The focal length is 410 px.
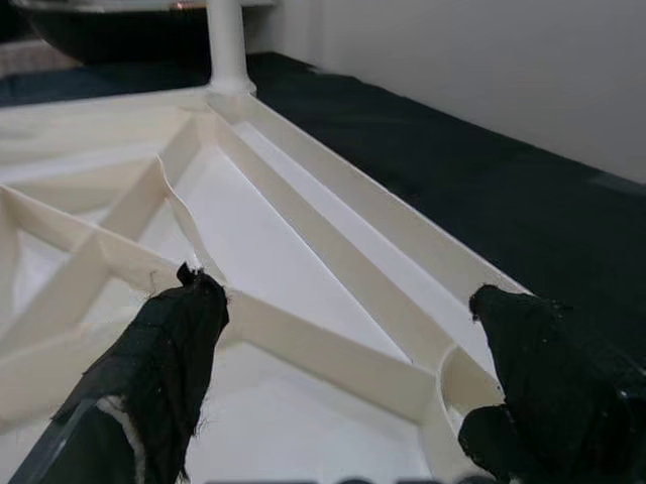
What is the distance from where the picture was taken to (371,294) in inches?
8.86

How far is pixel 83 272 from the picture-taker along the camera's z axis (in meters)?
0.217

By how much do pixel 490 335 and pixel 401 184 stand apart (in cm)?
27.7

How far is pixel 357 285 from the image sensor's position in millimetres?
234

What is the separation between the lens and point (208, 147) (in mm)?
393

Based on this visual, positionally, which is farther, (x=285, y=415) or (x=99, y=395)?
(x=285, y=415)

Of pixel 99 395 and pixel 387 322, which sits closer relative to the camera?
pixel 99 395

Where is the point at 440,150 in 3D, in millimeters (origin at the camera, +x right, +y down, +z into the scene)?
(118, -97, 433)

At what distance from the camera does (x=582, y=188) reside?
0.381 meters

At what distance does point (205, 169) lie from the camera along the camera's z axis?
1.169 feet

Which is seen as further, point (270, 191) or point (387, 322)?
point (270, 191)

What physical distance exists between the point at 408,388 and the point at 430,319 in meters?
0.037

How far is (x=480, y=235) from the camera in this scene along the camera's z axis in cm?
30.4

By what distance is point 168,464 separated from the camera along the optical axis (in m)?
0.071

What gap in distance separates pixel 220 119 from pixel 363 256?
241 mm

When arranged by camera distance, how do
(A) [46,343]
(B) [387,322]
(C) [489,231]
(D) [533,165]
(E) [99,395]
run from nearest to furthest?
(E) [99,395], (A) [46,343], (B) [387,322], (C) [489,231], (D) [533,165]

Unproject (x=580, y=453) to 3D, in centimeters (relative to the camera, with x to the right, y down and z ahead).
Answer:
(4.1, 3.4, 6.7)

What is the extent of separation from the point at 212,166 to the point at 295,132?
7.8 centimetres

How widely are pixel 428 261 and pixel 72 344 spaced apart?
179 mm

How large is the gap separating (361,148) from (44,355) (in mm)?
333

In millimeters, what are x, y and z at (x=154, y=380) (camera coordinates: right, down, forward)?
(-28, 22, 67)

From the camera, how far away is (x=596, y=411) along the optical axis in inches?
2.52

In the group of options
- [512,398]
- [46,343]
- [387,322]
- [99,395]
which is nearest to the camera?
[99,395]
